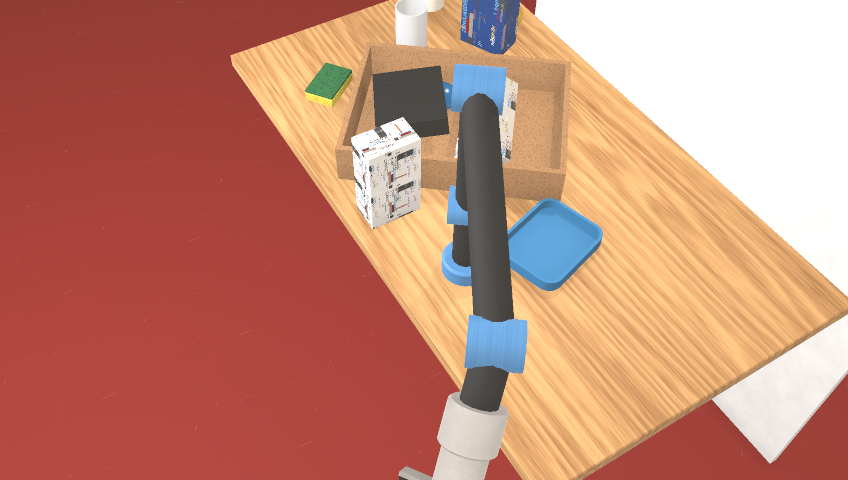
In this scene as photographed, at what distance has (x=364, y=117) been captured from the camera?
1585 millimetres

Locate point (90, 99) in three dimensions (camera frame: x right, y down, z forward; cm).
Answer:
(-114.9, -48.4, 283.6)

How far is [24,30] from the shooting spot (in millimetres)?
3068

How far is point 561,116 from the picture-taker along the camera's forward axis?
5.004 feet

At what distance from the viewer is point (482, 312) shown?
2.945 feet

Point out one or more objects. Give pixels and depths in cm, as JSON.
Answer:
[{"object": "box", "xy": [412, 100], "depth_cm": 150.0}, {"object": "tray", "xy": [551, 243], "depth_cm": 139.6}]

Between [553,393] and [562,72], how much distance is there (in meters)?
0.670

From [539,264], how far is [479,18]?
579mm

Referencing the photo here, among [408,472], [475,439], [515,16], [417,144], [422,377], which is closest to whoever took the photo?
[475,439]

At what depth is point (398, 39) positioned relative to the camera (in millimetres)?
1692

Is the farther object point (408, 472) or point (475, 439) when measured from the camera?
point (408, 472)

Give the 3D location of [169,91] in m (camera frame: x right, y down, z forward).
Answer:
(-0.886, -0.517, 2.865)

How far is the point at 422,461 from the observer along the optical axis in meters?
2.029

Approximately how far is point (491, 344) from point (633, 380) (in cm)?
44.8

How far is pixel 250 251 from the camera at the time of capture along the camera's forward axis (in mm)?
2430

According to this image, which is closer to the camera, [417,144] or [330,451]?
[417,144]

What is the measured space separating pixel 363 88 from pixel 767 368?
3.683ft

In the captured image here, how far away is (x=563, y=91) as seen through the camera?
1551mm
